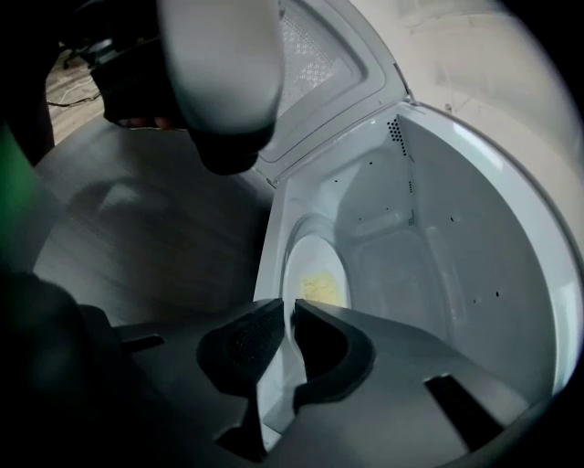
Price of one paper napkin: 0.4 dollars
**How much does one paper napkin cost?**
0.4 dollars

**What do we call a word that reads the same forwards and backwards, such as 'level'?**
It is called a palindrome.

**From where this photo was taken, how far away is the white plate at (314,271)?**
16.0 centimetres

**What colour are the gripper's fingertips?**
The gripper's fingertips are black.

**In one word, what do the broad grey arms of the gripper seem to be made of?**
Plastic

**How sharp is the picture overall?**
Somewhat soft and blurry

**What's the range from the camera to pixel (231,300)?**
13.2 centimetres

